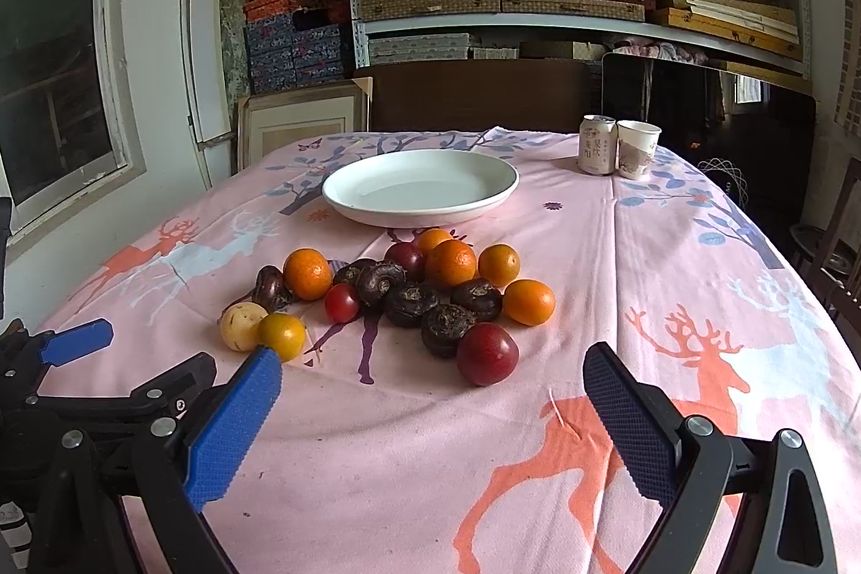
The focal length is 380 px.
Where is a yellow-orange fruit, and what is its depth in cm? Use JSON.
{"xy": [281, 336], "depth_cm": 24.9}
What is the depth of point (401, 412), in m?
0.216
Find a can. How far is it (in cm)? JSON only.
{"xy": [597, 144], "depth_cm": 54.1}
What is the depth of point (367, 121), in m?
1.376
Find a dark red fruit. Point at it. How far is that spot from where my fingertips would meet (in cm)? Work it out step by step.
Where the fingertips would meet: at (437, 345), depth ≈ 12.9 cm
Dark red fruit: at (486, 353), depth ≈ 22.0 cm
Forward = object depth − fingertip depth = 22.0 − 12.9 = 9.1 cm
Right of the fingertips ≈ 3.1 cm
Down from the fingertips ≈ 3.2 cm
Straight-line distance = √(forward² + right² + down²) = √(9.1² + 3.1² + 3.2²) = 10.1 cm
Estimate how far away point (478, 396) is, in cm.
22.4
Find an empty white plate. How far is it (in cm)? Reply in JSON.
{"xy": [358, 195], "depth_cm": 52.0}
